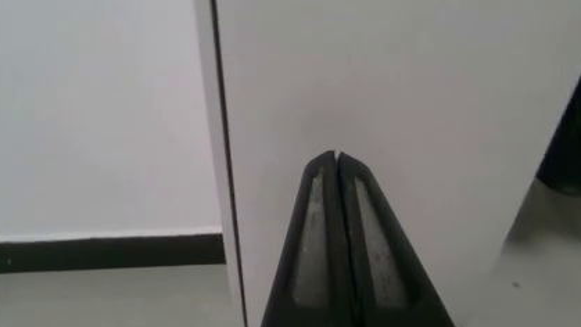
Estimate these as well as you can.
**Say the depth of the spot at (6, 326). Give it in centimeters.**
About 62.9 cm

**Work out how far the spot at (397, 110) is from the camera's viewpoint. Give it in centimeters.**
About 27.5 cm

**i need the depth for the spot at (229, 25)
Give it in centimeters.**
About 23.2 cm

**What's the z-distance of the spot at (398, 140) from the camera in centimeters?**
About 28.9 cm

